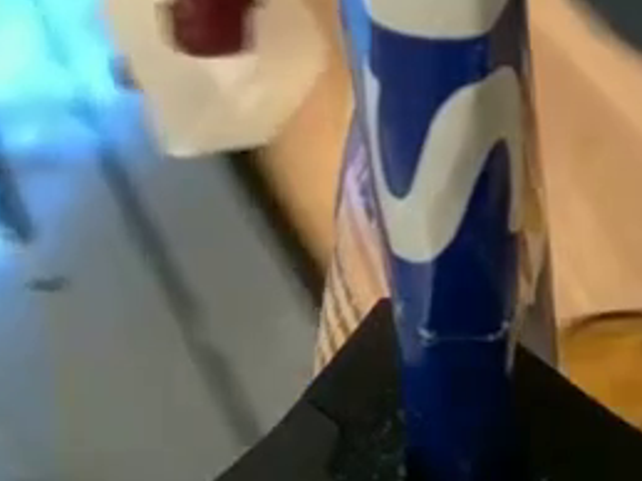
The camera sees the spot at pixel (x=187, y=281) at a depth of two hundred nineteen centimetres.
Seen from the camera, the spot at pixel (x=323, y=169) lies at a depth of sixty centimetres.
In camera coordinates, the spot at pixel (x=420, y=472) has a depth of seven centimetres.
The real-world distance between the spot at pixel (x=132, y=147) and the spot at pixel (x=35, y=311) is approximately eighty-six centimetres.
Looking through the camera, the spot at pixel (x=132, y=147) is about two hundred thirty-five centimetres away.
